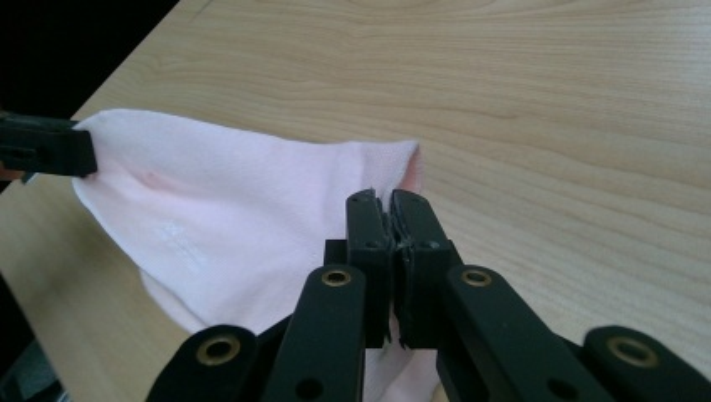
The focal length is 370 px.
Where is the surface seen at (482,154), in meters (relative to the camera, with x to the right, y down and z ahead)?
(0.065, -0.023, 0.187)

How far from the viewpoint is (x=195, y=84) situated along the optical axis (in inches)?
13.63

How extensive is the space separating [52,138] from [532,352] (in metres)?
0.215

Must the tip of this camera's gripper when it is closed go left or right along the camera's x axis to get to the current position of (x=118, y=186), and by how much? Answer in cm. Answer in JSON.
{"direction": "left", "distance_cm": 12.6}

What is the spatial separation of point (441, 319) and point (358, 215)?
30 mm

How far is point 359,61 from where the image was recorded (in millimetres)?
265

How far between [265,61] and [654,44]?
0.877 ft

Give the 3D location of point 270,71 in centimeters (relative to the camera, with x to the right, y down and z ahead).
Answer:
(-7.0, -10.8, 30.5)

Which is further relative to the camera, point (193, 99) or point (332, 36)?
point (193, 99)

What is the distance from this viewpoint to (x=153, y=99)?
1.198 feet

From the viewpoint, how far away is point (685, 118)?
0.515 feet

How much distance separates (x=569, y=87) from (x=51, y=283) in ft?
1.240

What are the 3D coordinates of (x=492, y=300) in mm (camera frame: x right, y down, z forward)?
(24, 18, 64)

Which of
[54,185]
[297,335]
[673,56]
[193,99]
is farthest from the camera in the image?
[54,185]

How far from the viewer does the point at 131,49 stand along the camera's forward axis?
1.646 feet

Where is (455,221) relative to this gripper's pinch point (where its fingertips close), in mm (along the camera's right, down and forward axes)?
(39, 4, 63)

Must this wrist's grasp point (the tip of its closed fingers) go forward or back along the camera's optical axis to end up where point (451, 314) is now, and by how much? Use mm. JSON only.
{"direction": "back", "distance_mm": 44}

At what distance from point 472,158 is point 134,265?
0.763ft

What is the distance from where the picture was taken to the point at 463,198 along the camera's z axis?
179mm

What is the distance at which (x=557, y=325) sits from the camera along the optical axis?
13.9 centimetres

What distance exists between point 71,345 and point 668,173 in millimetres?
345

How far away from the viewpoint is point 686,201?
0.141m

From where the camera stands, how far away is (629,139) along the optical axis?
16.1 centimetres

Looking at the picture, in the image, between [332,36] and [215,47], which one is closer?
[332,36]

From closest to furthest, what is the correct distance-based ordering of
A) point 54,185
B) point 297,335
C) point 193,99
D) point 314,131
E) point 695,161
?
point 297,335 < point 695,161 < point 314,131 < point 193,99 < point 54,185

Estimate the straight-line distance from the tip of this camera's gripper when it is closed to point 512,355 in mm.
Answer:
64
